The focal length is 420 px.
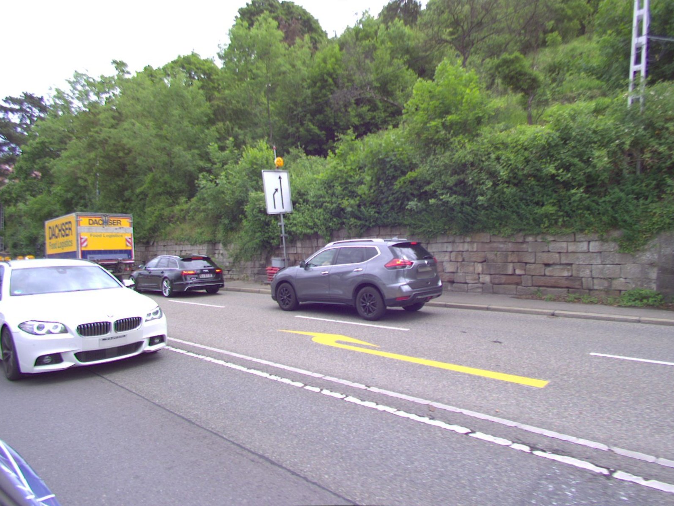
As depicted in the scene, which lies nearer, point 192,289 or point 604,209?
point 604,209

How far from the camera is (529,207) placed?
10.6 meters

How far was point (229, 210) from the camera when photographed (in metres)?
21.3

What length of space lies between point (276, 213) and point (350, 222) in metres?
3.30

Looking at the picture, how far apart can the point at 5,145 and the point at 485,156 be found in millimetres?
58651

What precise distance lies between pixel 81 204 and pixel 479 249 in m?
33.7

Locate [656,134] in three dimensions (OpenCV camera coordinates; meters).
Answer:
(7.28, -2.63, 9.45)

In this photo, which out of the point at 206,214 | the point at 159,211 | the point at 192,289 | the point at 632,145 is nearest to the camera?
the point at 632,145

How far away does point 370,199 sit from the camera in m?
13.7

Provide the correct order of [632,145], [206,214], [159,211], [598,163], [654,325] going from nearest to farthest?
[654,325], [632,145], [598,163], [206,214], [159,211]

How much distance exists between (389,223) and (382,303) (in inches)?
203

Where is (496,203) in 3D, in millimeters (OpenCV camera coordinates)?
(4272, -1306, 11190)

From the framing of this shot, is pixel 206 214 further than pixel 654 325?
Yes

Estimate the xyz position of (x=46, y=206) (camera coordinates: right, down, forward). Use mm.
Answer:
(-26430, -4118, 38829)

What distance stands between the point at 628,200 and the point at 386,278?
580 centimetres

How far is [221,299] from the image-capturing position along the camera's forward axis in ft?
45.9

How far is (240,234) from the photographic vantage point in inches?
796

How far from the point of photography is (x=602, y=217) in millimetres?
9561

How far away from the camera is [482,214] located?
37.5 ft

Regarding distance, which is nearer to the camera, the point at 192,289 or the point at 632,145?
the point at 632,145

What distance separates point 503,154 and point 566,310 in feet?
15.4

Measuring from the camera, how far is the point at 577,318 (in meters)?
8.29

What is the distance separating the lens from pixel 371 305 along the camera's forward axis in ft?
28.7
